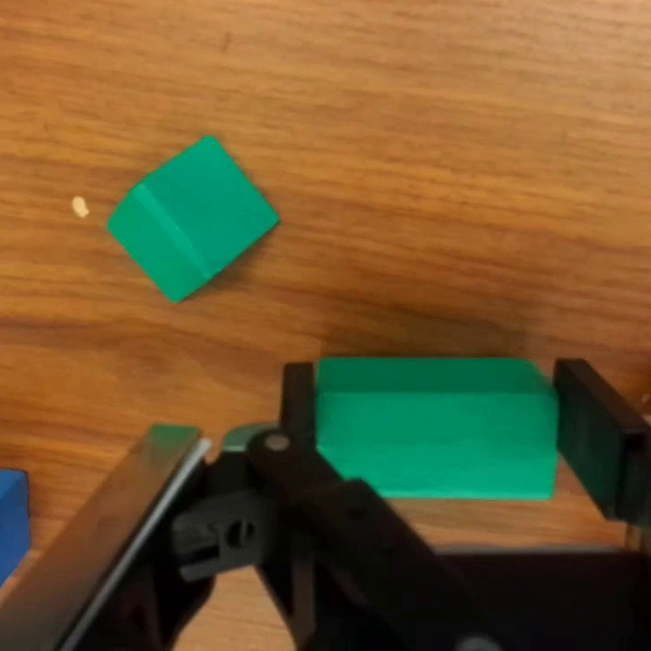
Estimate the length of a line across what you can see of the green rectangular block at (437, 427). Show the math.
Actual size ≈ 3.7 cm
Edges: (437, 358), (437, 498)
Apparent size = 498 - 358 = 140 px
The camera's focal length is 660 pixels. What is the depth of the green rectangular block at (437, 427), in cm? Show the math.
Distance from the camera = focal length * actual size / apparent size = 660 * 3.7 / 140 = 17.4 cm
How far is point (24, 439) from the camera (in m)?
0.202
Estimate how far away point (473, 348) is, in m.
0.188
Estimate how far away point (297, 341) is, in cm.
19.0
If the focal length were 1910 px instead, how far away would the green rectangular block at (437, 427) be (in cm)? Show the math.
Distance from the camera = focal length * actual size / apparent size = 1910 * 3.7 / 140 = 50.5 cm
